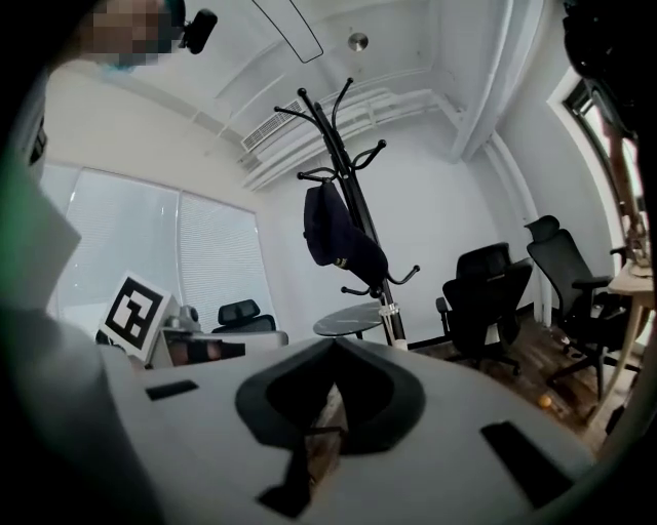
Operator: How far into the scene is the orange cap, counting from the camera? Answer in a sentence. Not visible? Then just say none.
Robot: none
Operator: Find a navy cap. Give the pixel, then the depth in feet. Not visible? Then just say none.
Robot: 338,241, 1.0 ft
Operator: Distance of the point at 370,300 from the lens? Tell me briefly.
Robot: Around 5.8 ft.
